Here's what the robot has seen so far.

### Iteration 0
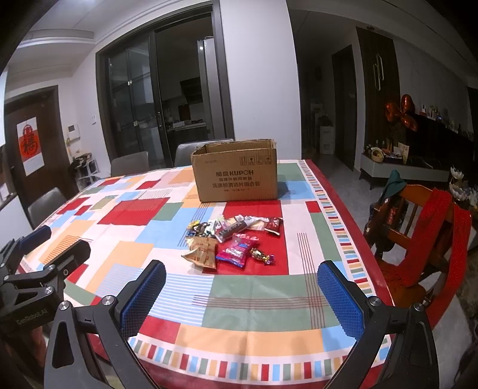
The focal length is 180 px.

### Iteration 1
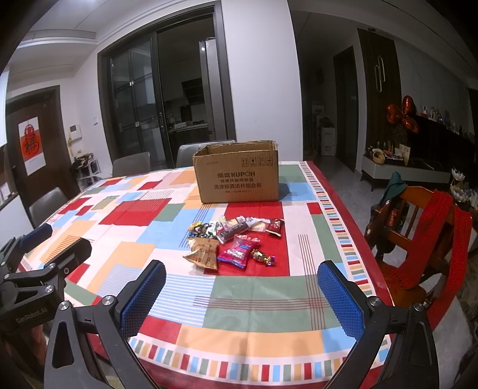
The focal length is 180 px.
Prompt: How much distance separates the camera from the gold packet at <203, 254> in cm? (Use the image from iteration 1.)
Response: 32.4 centimetres.

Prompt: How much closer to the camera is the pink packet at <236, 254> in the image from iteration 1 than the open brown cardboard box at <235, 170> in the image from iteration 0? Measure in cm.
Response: 15.4 centimetres.

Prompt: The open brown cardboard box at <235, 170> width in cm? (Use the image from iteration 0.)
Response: 23.2 centimetres.

